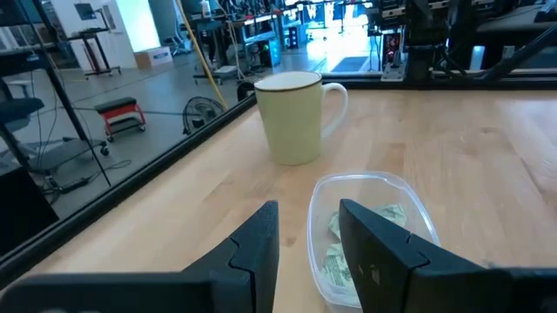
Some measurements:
Still short of the mug at 291,92 after the jaws advance 10 cm straight ahead? Return a boolean.
=> True
Gripper aimed at the mug at 291,92, within 2.4 cm? Return a boolean.
=> True
